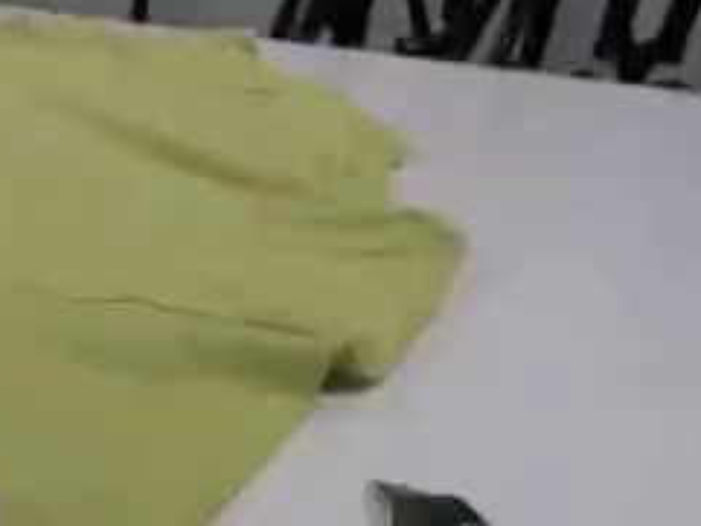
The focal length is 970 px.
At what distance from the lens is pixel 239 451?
0.27 m

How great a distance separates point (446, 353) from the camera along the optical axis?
34.4cm

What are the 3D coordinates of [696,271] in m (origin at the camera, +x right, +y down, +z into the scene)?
(0.147, 0.005, 0.457)

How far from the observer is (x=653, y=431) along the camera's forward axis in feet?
1.06

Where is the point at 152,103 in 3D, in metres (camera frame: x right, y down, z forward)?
(-0.108, -0.087, 0.517)

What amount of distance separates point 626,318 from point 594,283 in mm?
28

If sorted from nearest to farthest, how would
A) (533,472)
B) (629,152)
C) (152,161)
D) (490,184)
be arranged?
(533,472) → (152,161) → (490,184) → (629,152)

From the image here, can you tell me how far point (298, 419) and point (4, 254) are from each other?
0.428 feet

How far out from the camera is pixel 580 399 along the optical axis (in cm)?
33.4

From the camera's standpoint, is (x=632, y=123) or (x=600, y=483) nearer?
(x=600, y=483)

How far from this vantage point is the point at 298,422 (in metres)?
0.28

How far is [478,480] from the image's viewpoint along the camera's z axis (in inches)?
11.04

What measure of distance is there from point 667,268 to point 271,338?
0.722ft

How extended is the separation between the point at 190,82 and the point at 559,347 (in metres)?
0.29

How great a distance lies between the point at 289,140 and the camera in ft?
1.62

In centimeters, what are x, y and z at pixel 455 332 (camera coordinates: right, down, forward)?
(3.6, 2.5, 35.9)

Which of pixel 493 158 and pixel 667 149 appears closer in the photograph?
pixel 493 158

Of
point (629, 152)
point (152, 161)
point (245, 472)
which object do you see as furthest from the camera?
point (629, 152)

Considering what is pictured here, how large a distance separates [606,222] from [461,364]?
185mm

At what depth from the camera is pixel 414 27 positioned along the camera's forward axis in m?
1.31

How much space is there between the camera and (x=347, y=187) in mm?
460

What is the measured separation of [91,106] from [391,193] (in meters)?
0.16

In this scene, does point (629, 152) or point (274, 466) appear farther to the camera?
point (629, 152)
